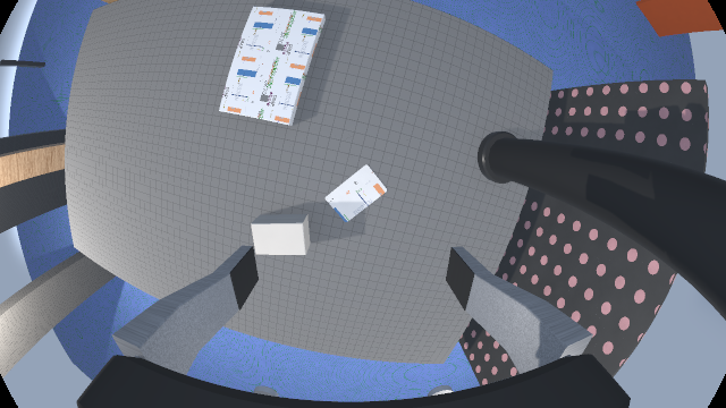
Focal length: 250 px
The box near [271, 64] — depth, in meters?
0.314
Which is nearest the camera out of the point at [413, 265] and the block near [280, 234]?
block near [280, 234]
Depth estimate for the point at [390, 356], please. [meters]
0.495
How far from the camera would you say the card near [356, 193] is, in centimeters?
39.2
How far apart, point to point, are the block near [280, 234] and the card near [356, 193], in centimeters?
13.4
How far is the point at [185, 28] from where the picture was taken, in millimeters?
296
